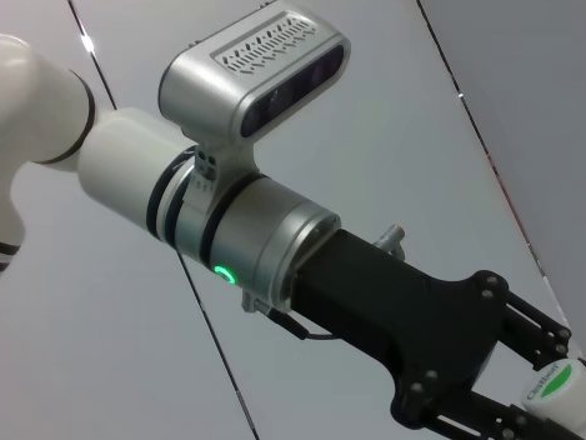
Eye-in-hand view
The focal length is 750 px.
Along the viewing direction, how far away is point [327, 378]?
Roughly 875 mm.
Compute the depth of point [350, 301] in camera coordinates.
Roughly 349 mm.
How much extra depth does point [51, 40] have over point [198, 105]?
Roughly 563 mm.
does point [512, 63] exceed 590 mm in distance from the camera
Yes.
